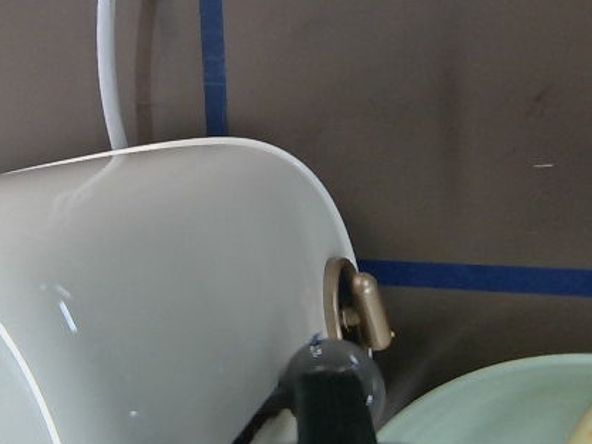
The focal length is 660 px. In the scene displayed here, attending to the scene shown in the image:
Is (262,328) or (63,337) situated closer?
(63,337)

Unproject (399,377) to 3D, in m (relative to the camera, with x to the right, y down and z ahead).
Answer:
(0.041, 0.061, 0.268)

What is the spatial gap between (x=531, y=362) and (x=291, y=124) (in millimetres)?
123

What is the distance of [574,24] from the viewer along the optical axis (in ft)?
0.739

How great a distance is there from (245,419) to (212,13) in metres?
0.171

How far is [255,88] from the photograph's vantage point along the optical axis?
10.39 inches

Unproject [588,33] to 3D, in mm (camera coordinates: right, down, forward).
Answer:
(100, -64, 224)

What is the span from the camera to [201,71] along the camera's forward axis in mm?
269

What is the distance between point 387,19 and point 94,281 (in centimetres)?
16.1

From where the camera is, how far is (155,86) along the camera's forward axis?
0.907 ft

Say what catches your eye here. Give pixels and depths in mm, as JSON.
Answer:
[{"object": "small knob", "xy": [362, 306], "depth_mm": 218}]

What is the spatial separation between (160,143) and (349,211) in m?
0.086

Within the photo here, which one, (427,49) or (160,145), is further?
(160,145)

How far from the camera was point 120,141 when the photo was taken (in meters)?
0.273

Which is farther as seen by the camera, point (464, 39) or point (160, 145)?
point (160, 145)

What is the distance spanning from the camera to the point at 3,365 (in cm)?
11.8

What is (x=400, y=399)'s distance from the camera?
0.885 feet

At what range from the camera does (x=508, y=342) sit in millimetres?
253
